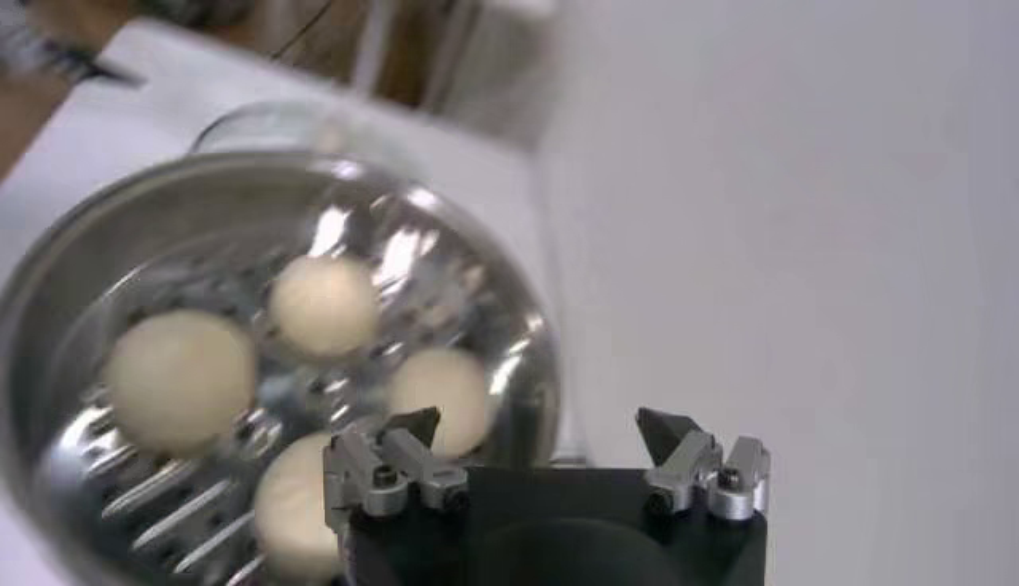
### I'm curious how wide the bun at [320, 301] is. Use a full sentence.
A grasp on the bun at [320, 301] requires a jaw opening of about 7.2 cm.

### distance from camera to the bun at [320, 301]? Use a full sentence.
In this image, the depth of the bun at [320, 301] is roughly 34.7 cm.

